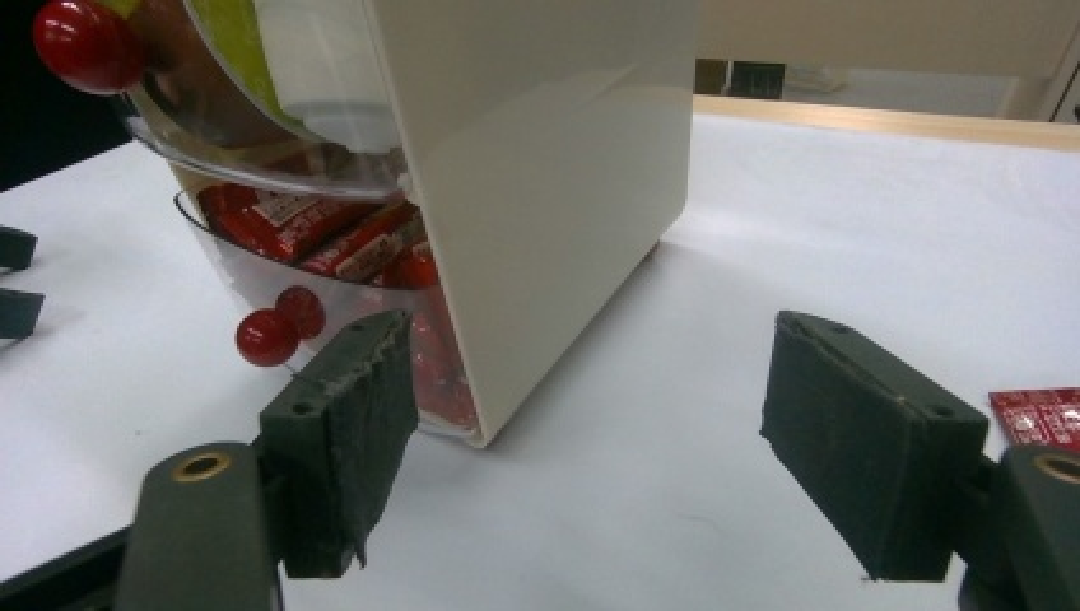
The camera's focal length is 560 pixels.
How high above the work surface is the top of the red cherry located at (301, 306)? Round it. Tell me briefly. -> Its top is 6 cm up.
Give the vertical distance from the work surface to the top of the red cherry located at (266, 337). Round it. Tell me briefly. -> It reaches 6 cm.
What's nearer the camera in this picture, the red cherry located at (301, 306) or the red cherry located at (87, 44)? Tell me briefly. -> I'd say the red cherry located at (87, 44).
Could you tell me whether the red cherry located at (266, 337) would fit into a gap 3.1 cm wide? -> yes
